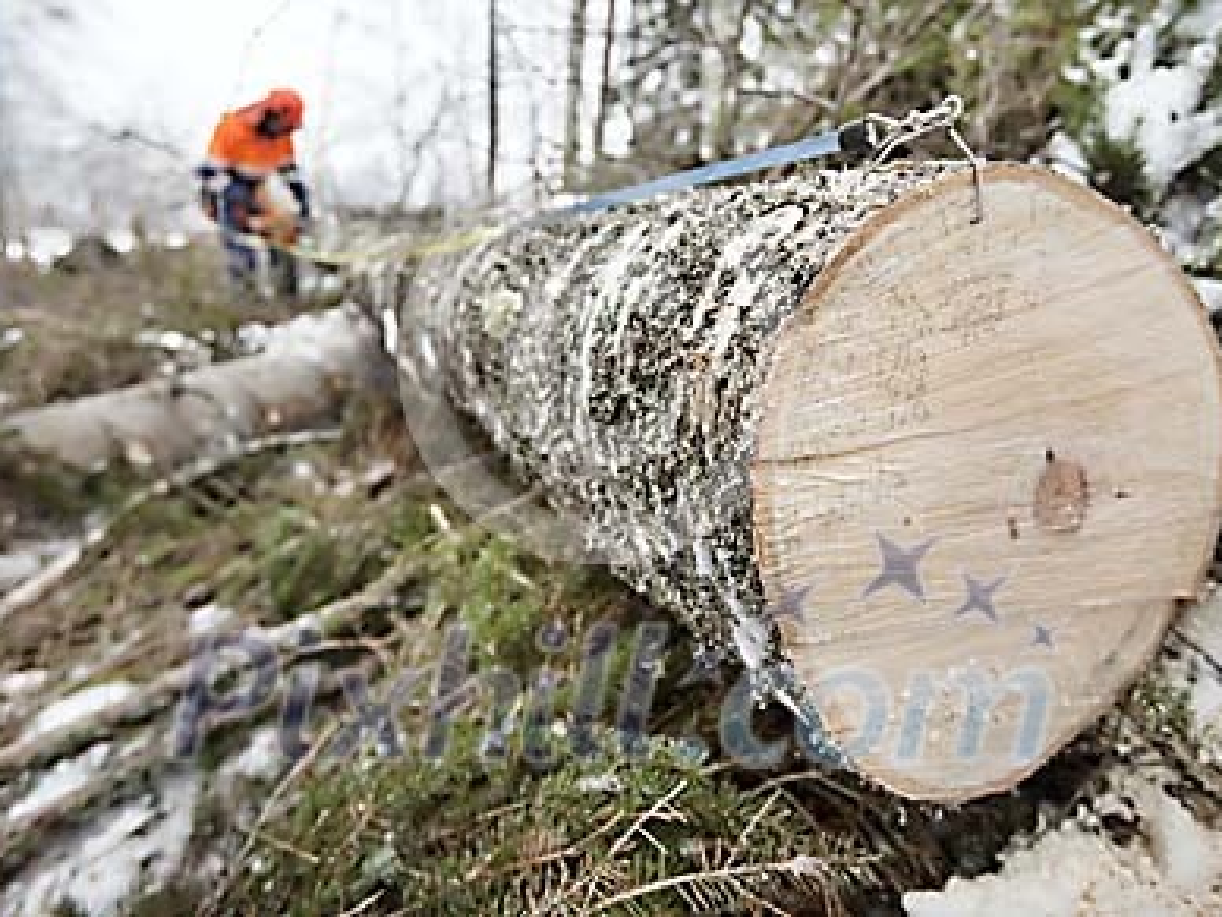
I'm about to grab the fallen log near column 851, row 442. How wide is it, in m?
0.401 m
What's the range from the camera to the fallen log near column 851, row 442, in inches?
30.2 in
